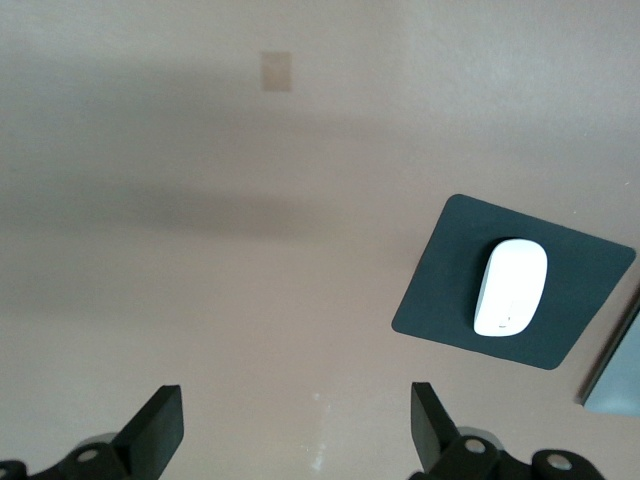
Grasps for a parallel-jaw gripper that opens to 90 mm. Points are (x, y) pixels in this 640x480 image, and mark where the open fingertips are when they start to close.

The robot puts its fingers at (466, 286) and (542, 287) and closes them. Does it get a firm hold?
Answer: Yes

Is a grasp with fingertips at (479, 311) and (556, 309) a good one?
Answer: No

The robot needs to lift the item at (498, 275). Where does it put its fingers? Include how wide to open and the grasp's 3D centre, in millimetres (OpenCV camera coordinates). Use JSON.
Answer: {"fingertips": [[463, 282], [543, 297]], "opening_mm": 87, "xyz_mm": [184, 47, 392]}

